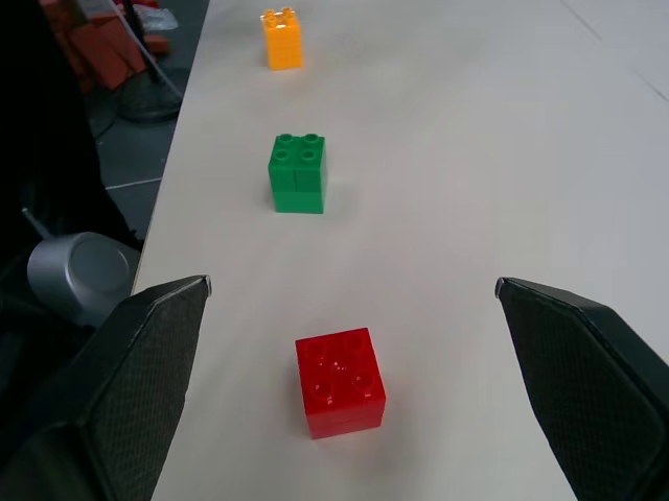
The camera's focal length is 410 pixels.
[request] Let me know whether the green cube at (296, 173) exceeds 5.7 cm in width. Write 1 for yes and 0 for no.
[reply] 0
[request] Roughly how long would you say the green cube at (296, 173) is, in centimetres? Just the number.
[reply] 4.6
[request] Depth estimate for the orange-yellow cube at (281, 39), please. I need it in centimetres. Just the number.
[reply] 34.9
[request] How far away does the green cube at (296, 173) sit from the point where this was shot, in centimetres? Just the number.
[reply] 23.4
[request] i need the depth for the red cube at (339, 382)
I need it in centimetres. Just the number.
[reply] 15.6
